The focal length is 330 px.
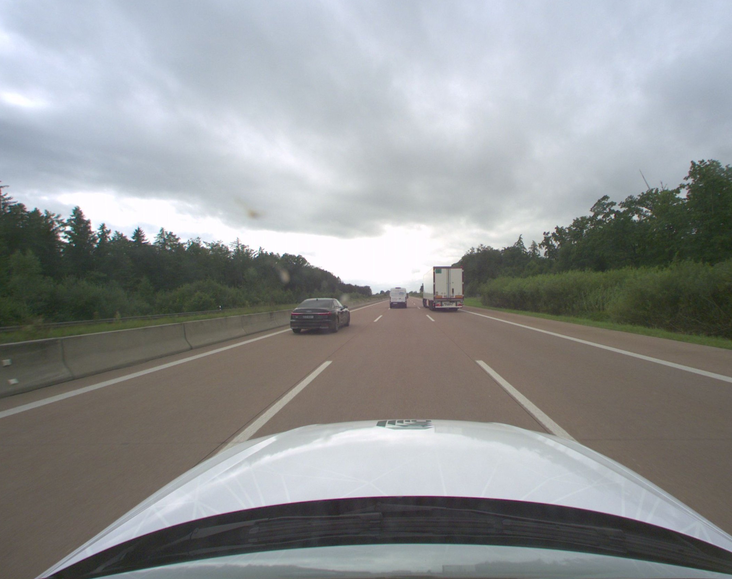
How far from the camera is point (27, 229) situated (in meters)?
81.4

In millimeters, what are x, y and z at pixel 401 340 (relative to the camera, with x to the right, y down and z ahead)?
(1245, 1708, 11220)

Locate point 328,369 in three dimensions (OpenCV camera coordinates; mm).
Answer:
(-742, 1669, 7149)

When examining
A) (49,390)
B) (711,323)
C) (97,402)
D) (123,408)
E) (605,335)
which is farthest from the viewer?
(711,323)

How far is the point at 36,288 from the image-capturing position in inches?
1592

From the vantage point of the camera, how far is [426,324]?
56.6 feet

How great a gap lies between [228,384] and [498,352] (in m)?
6.26

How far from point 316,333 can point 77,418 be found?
7.03m

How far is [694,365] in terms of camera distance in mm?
6170

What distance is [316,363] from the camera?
25.4 ft

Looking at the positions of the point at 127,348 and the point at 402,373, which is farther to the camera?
the point at 127,348

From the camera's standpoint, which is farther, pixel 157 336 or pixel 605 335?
pixel 605 335

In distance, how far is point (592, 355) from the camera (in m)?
7.51

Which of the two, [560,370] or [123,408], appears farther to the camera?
[560,370]

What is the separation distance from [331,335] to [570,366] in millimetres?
8894

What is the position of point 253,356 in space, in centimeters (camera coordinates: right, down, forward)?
(-283, 171, 892)

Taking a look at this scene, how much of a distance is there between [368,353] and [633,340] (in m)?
8.39

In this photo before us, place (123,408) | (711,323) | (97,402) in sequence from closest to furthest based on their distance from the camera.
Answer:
(123,408)
(97,402)
(711,323)

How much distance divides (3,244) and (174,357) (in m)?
82.7

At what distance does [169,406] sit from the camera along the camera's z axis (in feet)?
16.6

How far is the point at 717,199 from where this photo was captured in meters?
34.6

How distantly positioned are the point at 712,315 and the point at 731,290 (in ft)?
4.71

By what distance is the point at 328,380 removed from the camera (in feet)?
20.3
